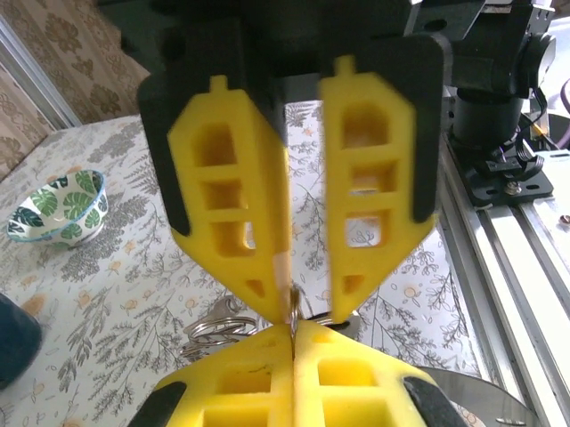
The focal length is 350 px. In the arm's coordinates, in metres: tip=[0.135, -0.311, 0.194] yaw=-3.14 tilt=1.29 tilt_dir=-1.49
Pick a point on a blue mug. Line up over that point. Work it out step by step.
Blue mug: at (20, 331)
Spot straight below the gripper: (294, 340)
Gap right in the image: about -0.299 m
Gap up in the image: about 0.116 m
Image right, in the arm's axes = (cos(yaw), sin(yaw)) = (cos(-3.14), sin(-3.14)) = (-1.000, -0.002)
Image up, in the arm's axes = (-sin(yaw), cos(yaw)) = (0.002, -1.000)
Move = gap right * image right + gap up * image up = -0.299 * (-1.000, -0.002) + 0.116 * (0.002, -1.000) = (0.299, -0.115) m
New position = tip + move = (0.135, -0.311) + (0.299, -0.115) = (0.434, -0.426) m
Distance to move = sqrt(0.299^2 + (-0.115)^2) = 0.320 m
Already lined up (within 0.02 m)? 0.320 >= 0.02, so no
